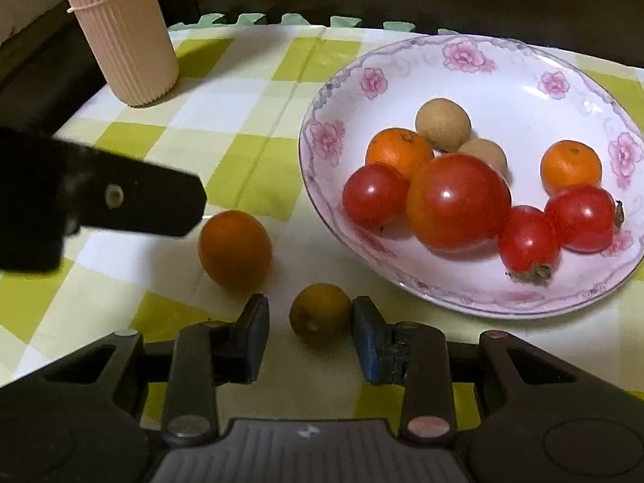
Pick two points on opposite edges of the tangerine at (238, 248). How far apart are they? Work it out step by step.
Real span ≈ 3.2 cm
Endpoints: (212, 280), (260, 223)
Span in pixels = √((260 − 212)² + (280 − 223)²) = 75 px
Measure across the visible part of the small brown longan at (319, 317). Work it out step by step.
Real span ≈ 2.6 cm
Endpoints: (317, 347), (322, 282)
Span in pixels = √((322 − 317)² + (347 − 282)²) = 65 px
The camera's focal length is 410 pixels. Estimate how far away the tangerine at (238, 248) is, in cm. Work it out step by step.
Distance = focal length × real span ÷ span in pixels = 410 × 3.2 ÷ 75 = 17.5 cm
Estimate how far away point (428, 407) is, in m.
0.063
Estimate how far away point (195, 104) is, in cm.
27.4
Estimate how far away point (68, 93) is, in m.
0.311
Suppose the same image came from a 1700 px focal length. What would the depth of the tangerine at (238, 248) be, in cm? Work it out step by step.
Distance = focal length × real span ÷ span in pixels = 1700 × 3.2 ÷ 75 = 72.5 cm
